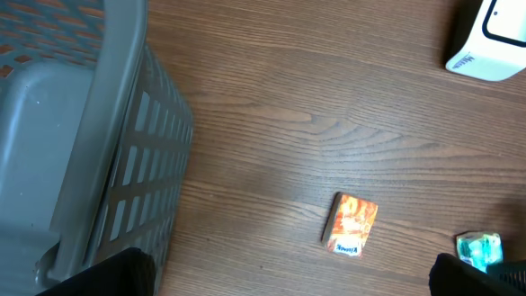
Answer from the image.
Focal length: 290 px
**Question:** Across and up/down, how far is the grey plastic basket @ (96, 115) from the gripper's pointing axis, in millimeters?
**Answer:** left 76 millimeters, up 38 millimeters

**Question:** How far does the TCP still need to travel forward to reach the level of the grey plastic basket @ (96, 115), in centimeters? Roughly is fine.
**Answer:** roughly 4 centimeters

